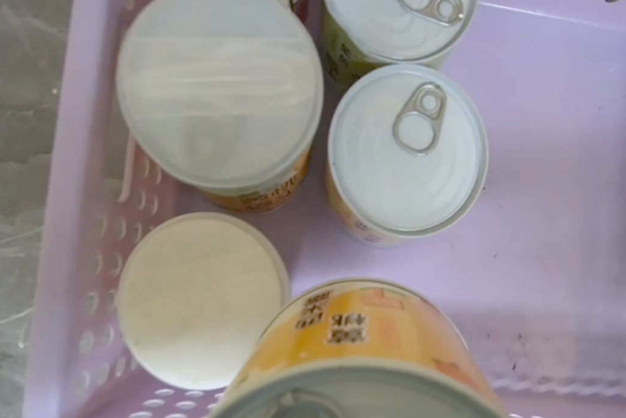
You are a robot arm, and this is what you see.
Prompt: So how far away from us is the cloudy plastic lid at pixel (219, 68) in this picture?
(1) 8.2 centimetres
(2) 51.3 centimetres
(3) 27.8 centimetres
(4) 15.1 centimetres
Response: (4) 15.1 centimetres

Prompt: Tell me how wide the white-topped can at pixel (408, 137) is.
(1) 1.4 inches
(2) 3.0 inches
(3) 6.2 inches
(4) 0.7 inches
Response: (2) 3.0 inches

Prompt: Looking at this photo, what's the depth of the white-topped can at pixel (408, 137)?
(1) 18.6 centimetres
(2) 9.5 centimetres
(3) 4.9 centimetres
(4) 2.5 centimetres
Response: (1) 18.6 centimetres

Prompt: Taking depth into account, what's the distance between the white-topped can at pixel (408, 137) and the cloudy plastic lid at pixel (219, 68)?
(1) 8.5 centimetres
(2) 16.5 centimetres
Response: (1) 8.5 centimetres

